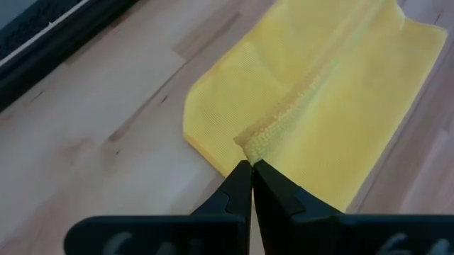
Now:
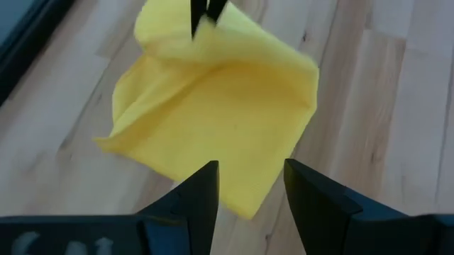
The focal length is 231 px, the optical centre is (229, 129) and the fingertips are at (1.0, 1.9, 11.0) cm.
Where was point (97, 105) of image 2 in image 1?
[160, 106]
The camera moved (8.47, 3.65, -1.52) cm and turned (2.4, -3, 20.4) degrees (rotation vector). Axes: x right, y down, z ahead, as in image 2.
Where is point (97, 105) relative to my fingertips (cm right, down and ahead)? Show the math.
In image 1: (160, 106)
Lens distortion: small
Without the rotation = (160, 106) rotated by (-2.4, 3, -20.4) degrees = (171, 139)
Shift in x = 171 - 97 = 74 px
Pixels from centre = 171 - 229 = -58 px
Depth = (focal length × move right - pixels from centre × move ahead) / shift = (231 × 8.47 - (-58) × (-1.52)) / 74 = (1956.57 - 88.16) / 74 = 1868.41 / 74 = 25.2 cm
Right of the camera ≈ -14.5 cm
Down from the camera ≈ -2.7 cm
From the fingertips = (right, down, depth) - fingertips = (-14.5, -2.7, 25.2) - (1.0, 1.9, 11.0) = (-15.5, -4.6, 14.2) cm
Is that point where the fingertips would close? no
